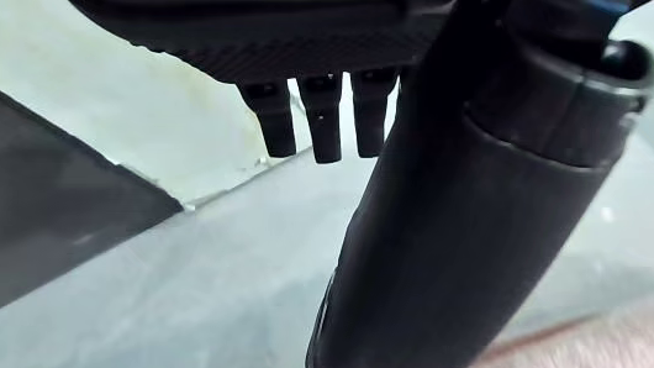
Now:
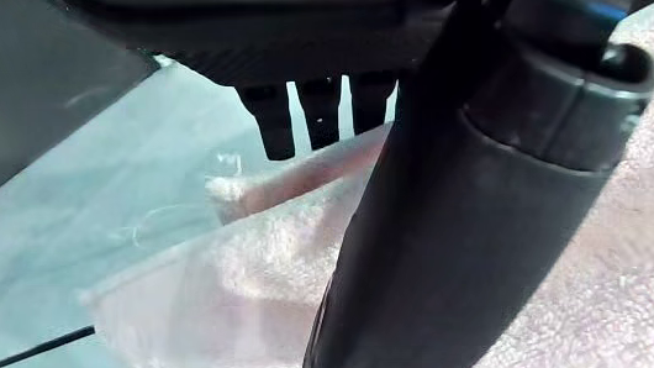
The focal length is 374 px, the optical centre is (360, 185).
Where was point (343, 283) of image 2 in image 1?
on the gripper
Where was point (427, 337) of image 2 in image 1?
on the gripper
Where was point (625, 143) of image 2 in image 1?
on the gripper
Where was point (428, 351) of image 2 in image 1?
on the gripper
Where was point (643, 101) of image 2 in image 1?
on the gripper
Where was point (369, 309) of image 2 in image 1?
on the gripper
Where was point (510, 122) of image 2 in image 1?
on the gripper
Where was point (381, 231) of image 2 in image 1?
on the gripper
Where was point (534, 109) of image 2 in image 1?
on the gripper
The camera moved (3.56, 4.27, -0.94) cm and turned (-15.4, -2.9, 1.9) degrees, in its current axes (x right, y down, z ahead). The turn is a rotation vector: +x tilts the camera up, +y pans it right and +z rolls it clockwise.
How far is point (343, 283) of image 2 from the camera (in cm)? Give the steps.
Same point in image 1: it moves with the camera, so can't triangulate
Estimated depth ≈ 7.2 cm
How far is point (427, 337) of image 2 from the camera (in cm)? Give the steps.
Same point in image 1: it moves with the camera, so can't triangulate
Estimated depth ≈ 6.9 cm
